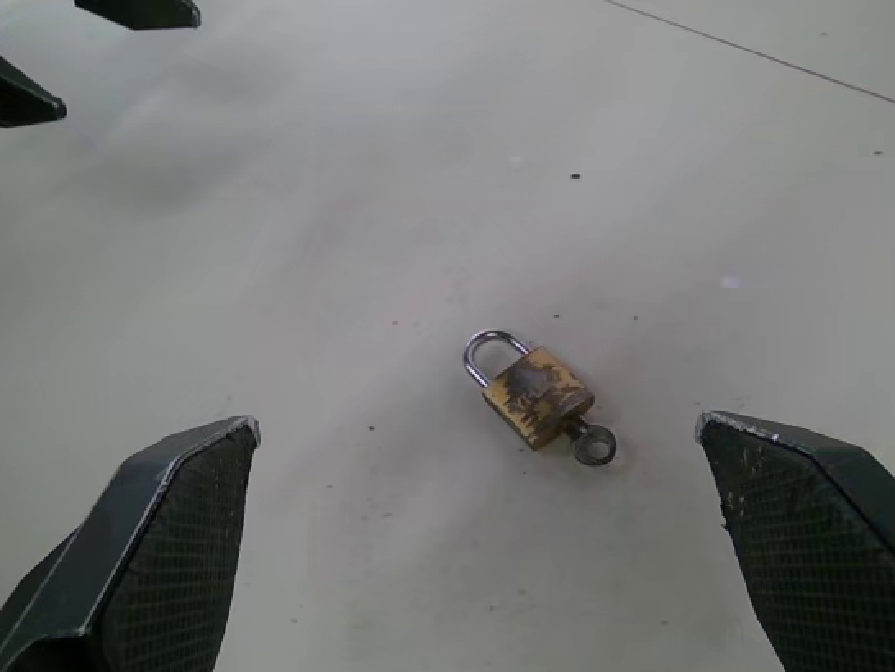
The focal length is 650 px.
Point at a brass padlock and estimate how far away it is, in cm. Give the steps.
Location: (538, 394)
Edge pixels: (512, 428), (570, 370)
Size in the image = sqrt((570 - 512)^2 + (428 - 370)^2) = 82 px
Actual size ≈ 2.4 cm
Distance from the camera = focal length * actual size / size in the image = 650 * 2.4 / 82 = 19.0 cm
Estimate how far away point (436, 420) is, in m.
0.195
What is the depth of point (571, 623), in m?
0.148
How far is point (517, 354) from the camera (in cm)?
20.1
